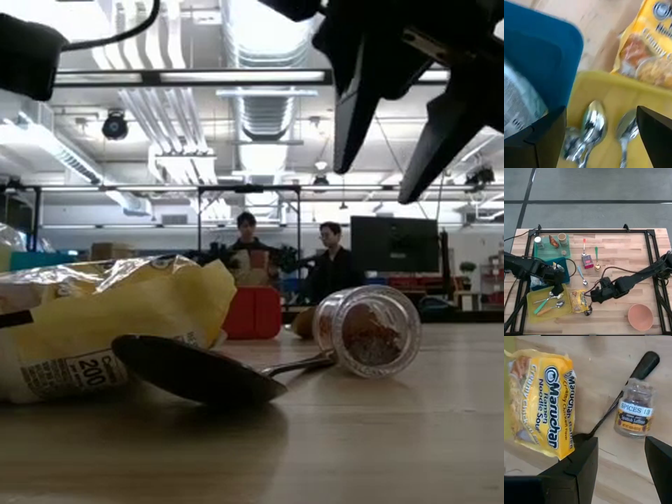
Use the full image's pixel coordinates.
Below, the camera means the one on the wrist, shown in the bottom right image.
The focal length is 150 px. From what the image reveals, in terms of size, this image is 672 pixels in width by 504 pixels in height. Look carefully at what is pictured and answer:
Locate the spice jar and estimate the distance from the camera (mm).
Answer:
(634, 414), 147 mm

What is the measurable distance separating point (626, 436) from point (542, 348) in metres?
0.177

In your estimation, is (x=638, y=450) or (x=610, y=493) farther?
(x=610, y=493)

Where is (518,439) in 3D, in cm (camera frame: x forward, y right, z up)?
(24.2, -10.1, -2.9)

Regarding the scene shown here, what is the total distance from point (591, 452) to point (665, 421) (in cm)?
12.8

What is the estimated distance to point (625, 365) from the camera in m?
0.178

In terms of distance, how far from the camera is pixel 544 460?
0.931 feet

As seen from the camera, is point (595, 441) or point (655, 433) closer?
point (595, 441)

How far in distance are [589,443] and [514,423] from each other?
17.0 centimetres

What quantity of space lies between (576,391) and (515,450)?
0.185m

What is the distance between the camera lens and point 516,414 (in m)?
0.221

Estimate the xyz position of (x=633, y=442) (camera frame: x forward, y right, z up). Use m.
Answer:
(0.196, 0.060, -0.029)

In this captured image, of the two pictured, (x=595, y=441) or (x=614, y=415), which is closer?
(x=595, y=441)

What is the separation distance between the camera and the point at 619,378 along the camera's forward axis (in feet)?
0.609

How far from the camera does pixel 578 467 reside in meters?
0.066

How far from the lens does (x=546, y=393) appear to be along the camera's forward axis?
0.187 m

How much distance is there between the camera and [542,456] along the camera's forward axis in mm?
284

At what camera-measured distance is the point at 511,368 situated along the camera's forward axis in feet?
0.719
